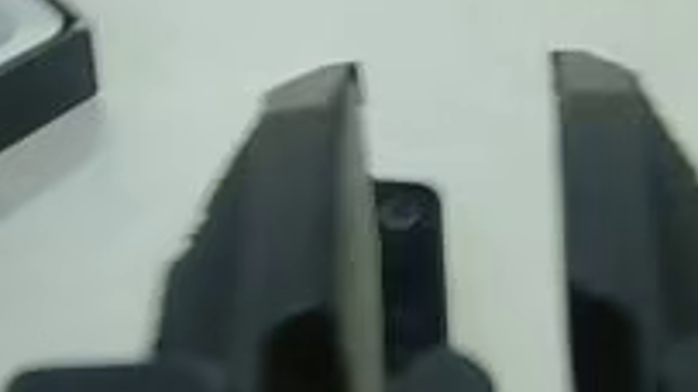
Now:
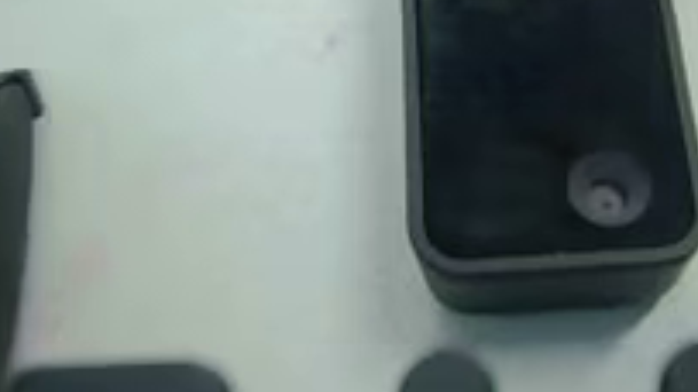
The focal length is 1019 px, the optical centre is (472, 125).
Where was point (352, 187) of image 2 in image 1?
out of view
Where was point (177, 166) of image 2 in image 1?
out of view
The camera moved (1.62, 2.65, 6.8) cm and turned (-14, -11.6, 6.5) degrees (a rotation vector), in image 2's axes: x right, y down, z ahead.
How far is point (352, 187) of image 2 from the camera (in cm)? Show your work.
Same point in image 1: out of view, so can't triangulate
Depth by eye ≈ 11.1 cm
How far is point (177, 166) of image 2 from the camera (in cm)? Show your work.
Same point in image 1: out of view, so can't triangulate
Depth by eye ≈ 11.3 cm
